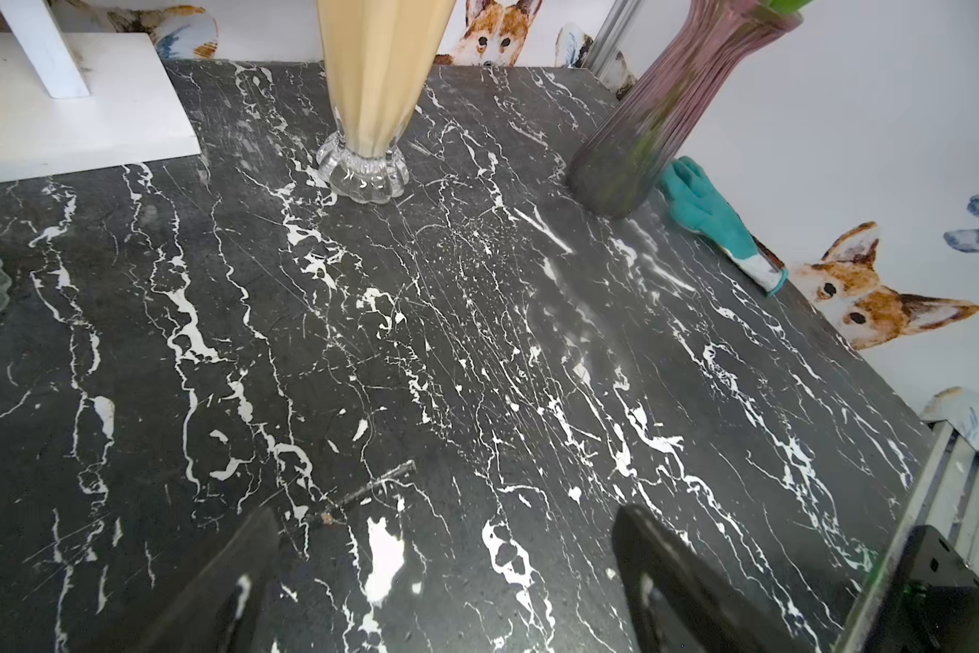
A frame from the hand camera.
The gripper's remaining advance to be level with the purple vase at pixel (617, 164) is 15.0in.
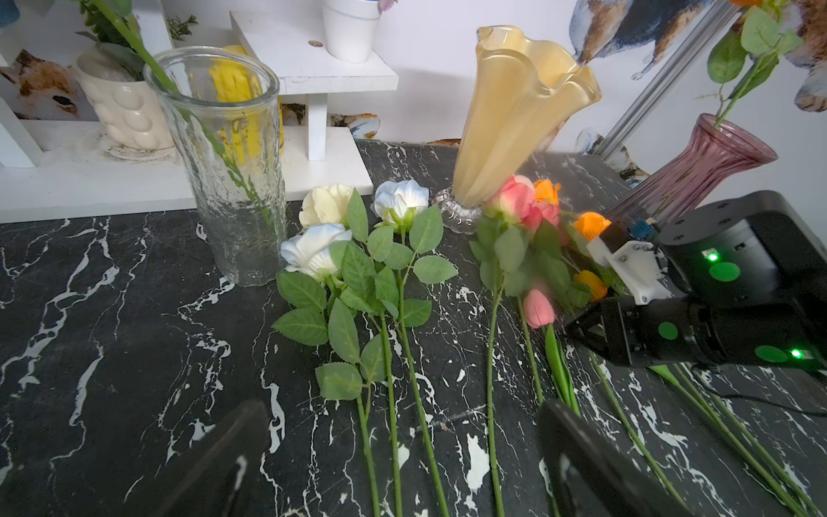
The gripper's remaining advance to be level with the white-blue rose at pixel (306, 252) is 8.3in.
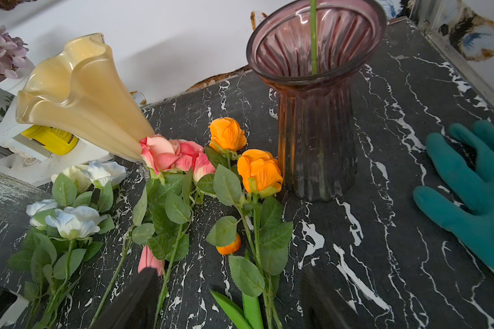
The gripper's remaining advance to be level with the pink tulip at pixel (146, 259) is 6.3in.
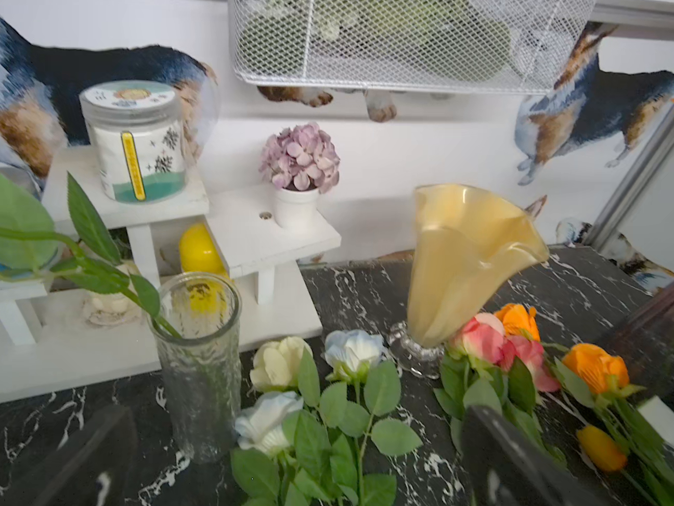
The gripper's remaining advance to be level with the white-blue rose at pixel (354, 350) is 10.3in.
